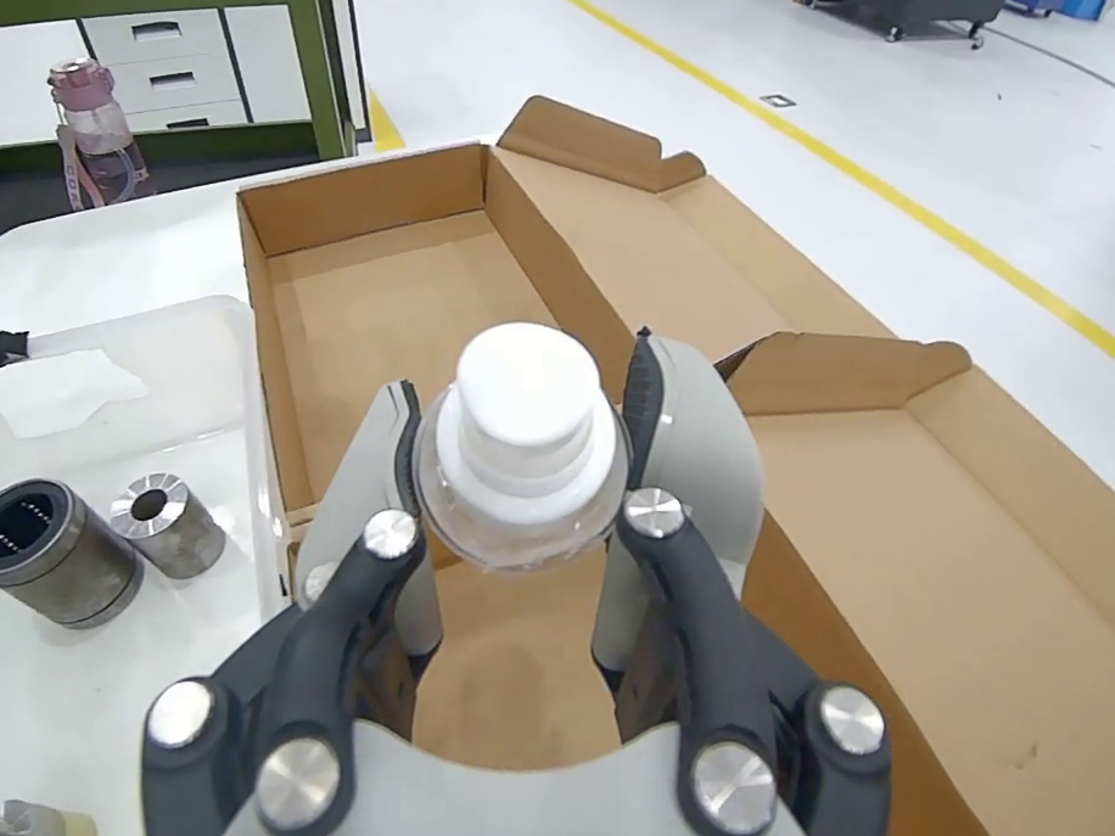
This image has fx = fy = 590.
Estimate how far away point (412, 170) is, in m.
0.50
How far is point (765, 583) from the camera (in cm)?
28.4
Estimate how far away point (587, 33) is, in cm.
273.0
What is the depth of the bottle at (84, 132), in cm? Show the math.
True size ≈ 9.3 cm
Opposite edges: (60, 139), (126, 123)
Size in pixels = √((126 − 60)² + (139 − 123)²) = 68 px
Depth = focal length × true size / size in pixels = 590 × 9.3 / 68 = 80.7 cm
